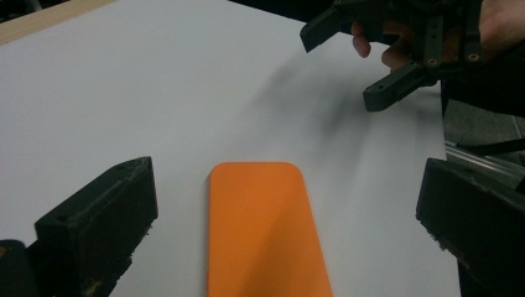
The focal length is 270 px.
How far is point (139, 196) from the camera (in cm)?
7.5
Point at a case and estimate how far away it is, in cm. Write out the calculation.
Position in the image: (263, 228)
Endpoints: (208, 229), (316, 229)
Size in the image = 316 − 208 = 108 px
True size ≈ 7.5 cm
Depth = focal length × true size ÷ size in the image = 270 × 7.5 ÷ 108 = 18.8 cm
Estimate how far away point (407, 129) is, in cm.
29.5
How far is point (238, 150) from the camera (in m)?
0.246
